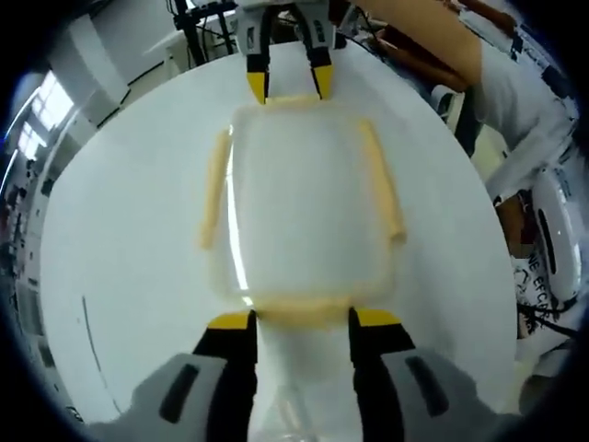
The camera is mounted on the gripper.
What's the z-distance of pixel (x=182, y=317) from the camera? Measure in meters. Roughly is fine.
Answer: Around 0.12 m.
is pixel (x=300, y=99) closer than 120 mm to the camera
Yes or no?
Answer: No
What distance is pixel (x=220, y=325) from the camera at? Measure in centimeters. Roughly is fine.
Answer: About 8 cm.
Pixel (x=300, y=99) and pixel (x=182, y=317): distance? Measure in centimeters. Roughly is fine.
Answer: Just about 26 cm.
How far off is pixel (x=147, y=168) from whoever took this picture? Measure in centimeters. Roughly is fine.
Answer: I'd say 18 cm.
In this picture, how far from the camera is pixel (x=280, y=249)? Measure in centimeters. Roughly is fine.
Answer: 14 cm from the camera.
